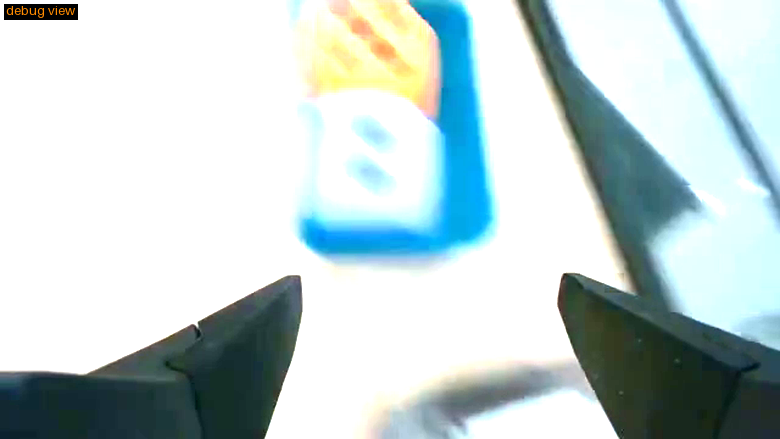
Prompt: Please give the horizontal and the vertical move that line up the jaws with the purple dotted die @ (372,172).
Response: left by 2.2 cm / up by 0.2 cm

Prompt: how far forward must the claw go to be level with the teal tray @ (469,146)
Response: 16.2 cm

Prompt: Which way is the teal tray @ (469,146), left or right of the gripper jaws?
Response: right

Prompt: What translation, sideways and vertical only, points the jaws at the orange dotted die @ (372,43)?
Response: left by 2.3 cm / up by 7.5 cm

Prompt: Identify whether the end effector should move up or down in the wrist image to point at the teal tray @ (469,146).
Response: up

